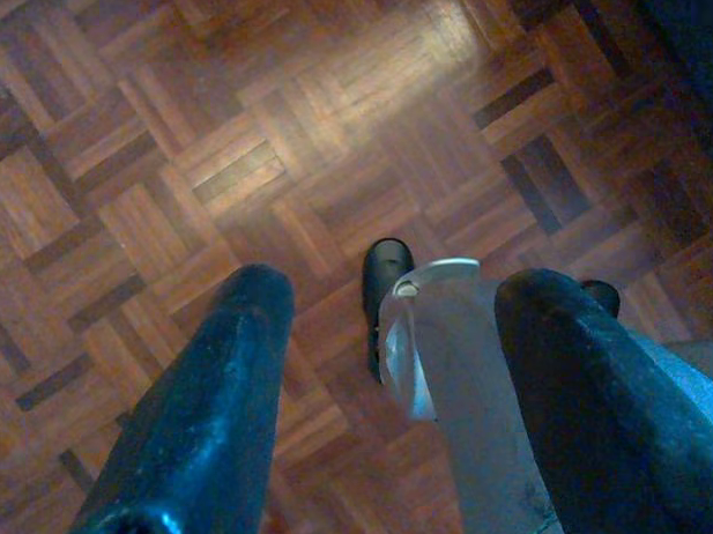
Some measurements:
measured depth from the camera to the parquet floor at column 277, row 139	25.0 in
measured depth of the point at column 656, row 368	2.6 in
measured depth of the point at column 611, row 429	2.4 in
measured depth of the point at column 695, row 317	25.9 in
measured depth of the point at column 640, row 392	2.4 in
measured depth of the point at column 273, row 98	24.8 in
